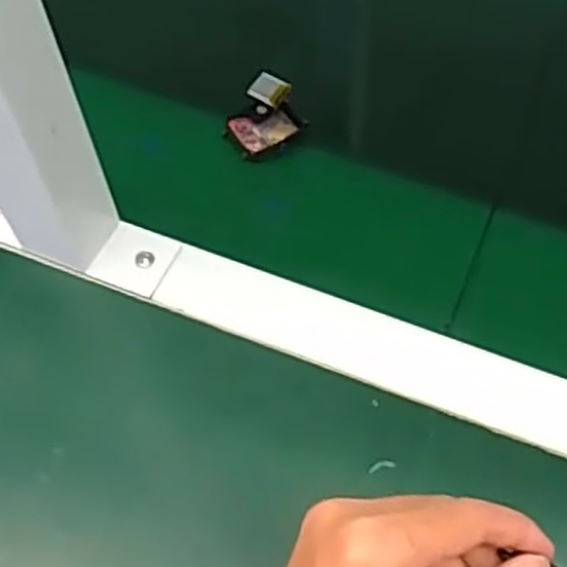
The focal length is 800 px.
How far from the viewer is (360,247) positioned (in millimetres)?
468

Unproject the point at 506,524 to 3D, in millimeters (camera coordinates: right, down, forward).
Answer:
(85, 91, 299)

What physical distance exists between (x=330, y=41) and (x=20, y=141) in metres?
0.571

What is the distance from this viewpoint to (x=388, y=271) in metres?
0.457

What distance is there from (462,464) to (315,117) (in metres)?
0.619

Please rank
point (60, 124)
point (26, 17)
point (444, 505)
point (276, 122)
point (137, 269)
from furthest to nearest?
point (276, 122) → point (137, 269) → point (60, 124) → point (26, 17) → point (444, 505)

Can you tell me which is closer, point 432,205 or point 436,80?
point 432,205

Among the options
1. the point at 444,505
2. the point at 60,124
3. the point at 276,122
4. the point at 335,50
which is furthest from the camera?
the point at 335,50

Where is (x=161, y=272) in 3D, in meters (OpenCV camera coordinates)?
(-0.067, -0.006, 0.451)

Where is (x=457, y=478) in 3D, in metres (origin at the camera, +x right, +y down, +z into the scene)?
(0.085, 0.095, 0.387)

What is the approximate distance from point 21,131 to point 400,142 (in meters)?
0.646

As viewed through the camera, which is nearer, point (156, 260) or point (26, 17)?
point (26, 17)

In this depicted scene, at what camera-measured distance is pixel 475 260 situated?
1.488 feet

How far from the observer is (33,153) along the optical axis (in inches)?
14.53

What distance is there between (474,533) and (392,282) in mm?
186

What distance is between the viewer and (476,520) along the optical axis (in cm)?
29.3

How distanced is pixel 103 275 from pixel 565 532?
27.3cm

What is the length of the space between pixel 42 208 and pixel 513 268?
0.259 meters

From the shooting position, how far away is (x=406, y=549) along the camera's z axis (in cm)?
27.5

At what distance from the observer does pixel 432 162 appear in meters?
0.950

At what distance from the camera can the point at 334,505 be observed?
11.74 inches

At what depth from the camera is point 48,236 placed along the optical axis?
0.428 m

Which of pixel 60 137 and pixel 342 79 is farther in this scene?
pixel 342 79
